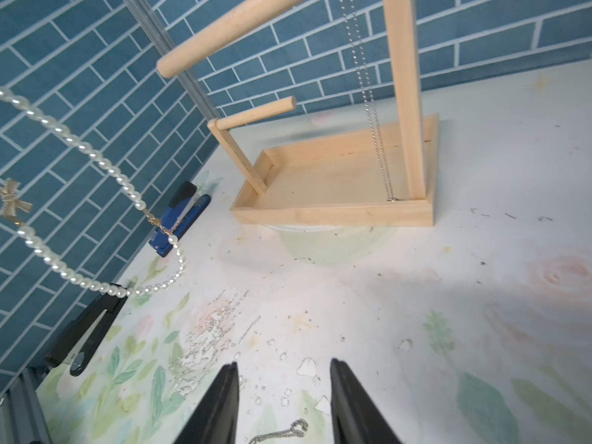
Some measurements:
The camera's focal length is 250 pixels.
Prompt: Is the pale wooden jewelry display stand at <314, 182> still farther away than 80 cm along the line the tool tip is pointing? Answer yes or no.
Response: no

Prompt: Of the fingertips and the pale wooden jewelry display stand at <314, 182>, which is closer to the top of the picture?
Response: the pale wooden jewelry display stand at <314, 182>

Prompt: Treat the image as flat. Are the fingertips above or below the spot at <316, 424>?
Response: above

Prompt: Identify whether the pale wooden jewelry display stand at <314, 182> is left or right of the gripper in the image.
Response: right

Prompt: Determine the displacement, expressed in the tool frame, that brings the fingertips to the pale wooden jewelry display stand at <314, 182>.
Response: 6.2 cm to the right / 3.6 cm down / 35.7 cm forward

